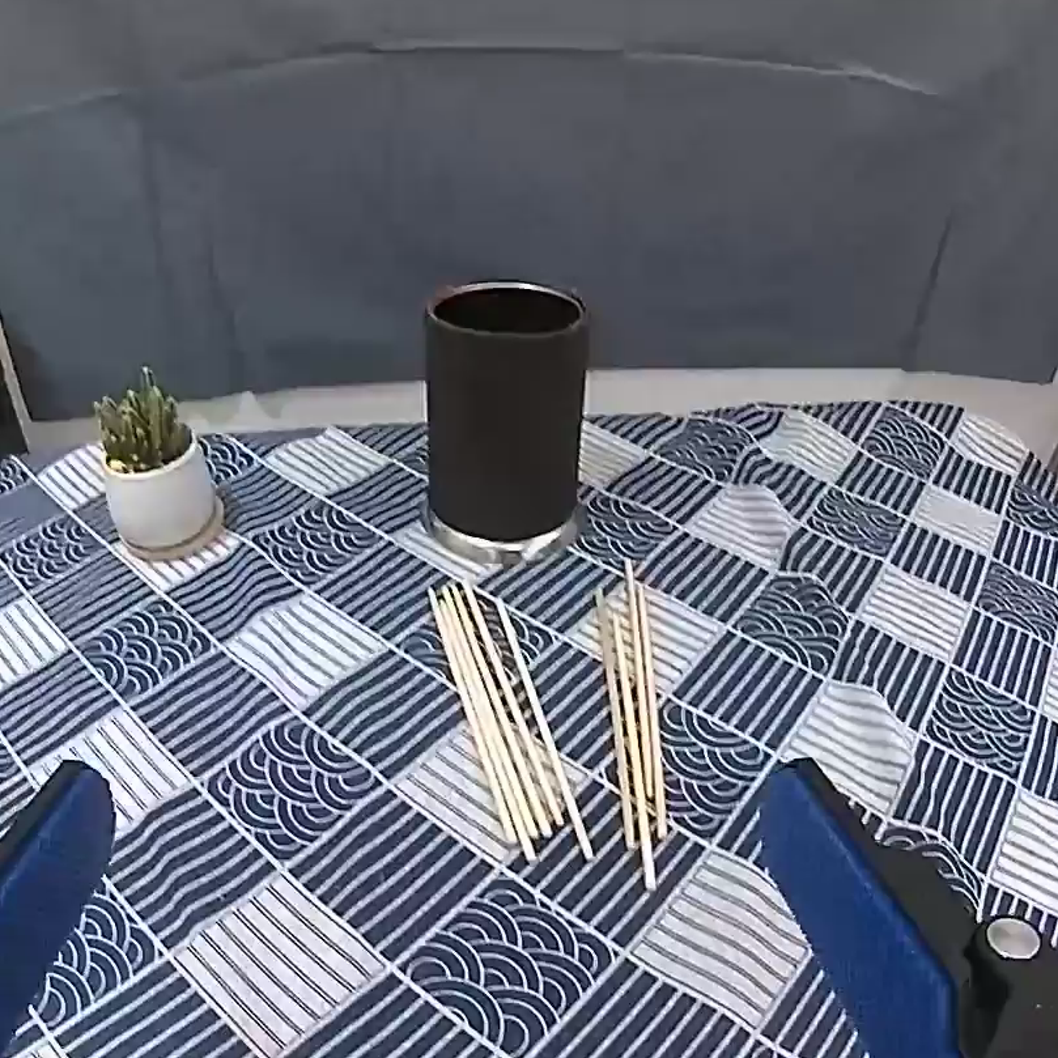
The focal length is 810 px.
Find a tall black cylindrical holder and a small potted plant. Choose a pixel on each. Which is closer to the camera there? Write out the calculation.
Tall black cylindrical holder: at (504, 341), depth ≈ 45.8 cm
Small potted plant: at (162, 501), depth ≈ 52.9 cm
Depths: 45.8 < 52.9
Answer: tall black cylindrical holder
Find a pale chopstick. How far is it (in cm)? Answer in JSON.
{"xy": [468, 679], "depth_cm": 45.9}
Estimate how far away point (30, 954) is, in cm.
7.9
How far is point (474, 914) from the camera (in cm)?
34.5
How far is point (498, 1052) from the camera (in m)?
0.289
